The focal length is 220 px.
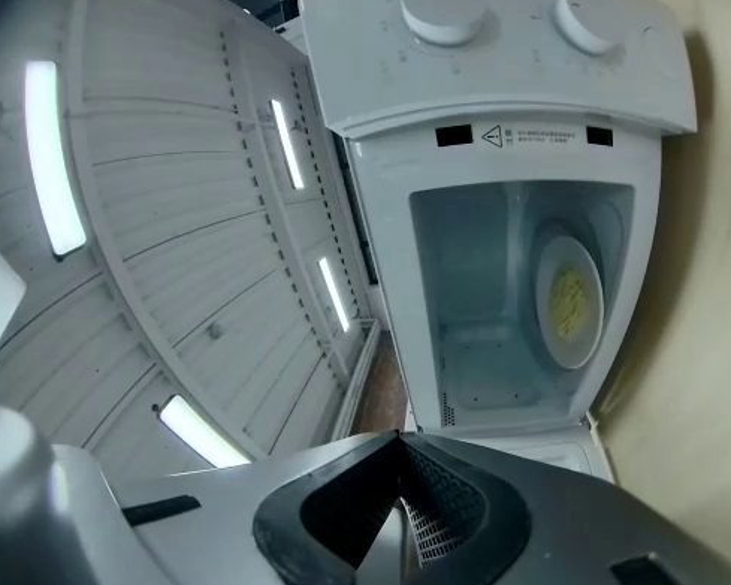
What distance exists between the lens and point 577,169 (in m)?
0.075

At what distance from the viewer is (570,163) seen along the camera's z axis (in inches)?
2.97

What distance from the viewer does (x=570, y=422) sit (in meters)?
0.146

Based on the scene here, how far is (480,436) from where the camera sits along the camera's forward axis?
17.6cm

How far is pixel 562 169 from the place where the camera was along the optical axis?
78 millimetres

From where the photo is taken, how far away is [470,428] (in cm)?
18.2

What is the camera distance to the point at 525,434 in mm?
159

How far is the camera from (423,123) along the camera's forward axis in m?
0.087
